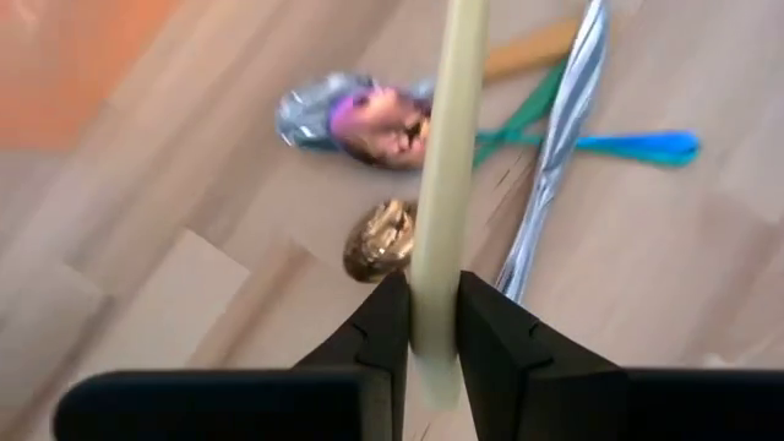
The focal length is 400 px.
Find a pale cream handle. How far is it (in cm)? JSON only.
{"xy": [447, 146], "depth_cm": 9.0}
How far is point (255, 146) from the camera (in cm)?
21.2
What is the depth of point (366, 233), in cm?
19.5
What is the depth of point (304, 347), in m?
0.207
